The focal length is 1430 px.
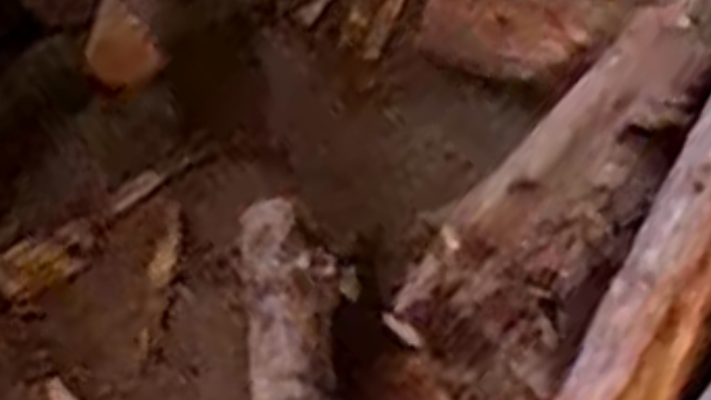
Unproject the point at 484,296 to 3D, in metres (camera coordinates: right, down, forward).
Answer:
(0.145, 0.109, 1.623)

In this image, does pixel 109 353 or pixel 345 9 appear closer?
pixel 109 353

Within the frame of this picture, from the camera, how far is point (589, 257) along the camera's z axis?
173.6 centimetres

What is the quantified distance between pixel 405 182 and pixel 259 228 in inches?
8.77

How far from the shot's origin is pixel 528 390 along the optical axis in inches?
63.84

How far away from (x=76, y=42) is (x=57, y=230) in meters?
0.262

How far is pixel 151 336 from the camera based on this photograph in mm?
1584

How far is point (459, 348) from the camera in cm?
160.3

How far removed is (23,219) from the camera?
5.613 feet

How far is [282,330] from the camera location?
4.999 feet

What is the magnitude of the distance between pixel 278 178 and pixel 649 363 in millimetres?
497

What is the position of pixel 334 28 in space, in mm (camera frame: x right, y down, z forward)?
(-28, -223, 1864)

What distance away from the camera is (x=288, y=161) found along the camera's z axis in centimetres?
176.4

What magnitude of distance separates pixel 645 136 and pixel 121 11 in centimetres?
66.2

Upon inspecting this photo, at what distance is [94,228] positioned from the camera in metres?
1.699

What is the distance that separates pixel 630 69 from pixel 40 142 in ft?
2.370

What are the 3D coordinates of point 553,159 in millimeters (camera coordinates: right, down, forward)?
(231, -47, 1697)

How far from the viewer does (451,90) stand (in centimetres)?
183.7

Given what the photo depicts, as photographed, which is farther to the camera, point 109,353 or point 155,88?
point 155,88

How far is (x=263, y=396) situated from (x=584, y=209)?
1.594 ft
